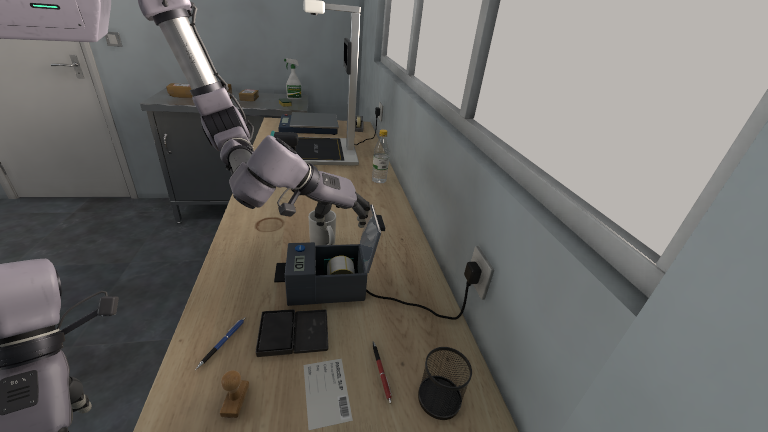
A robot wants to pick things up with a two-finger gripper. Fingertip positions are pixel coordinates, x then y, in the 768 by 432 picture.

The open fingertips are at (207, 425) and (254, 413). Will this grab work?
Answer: No

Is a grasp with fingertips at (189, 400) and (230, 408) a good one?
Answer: No

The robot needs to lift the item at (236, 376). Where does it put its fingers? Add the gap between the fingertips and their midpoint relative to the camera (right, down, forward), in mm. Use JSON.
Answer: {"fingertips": [[210, 390], [254, 380]], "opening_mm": 69, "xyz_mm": [-260, 292, 590]}

